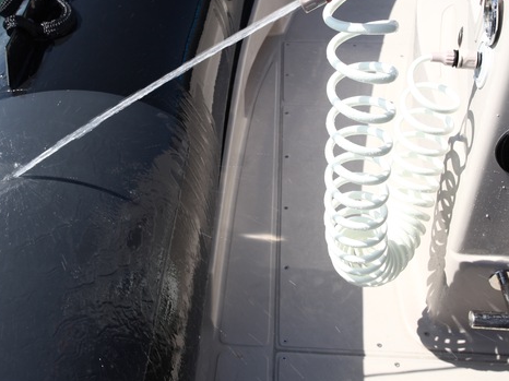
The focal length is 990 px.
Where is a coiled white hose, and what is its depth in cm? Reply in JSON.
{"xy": [380, 159], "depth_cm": 144.7}
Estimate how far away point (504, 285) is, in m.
1.38
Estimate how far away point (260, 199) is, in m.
1.78
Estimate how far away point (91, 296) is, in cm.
113.5
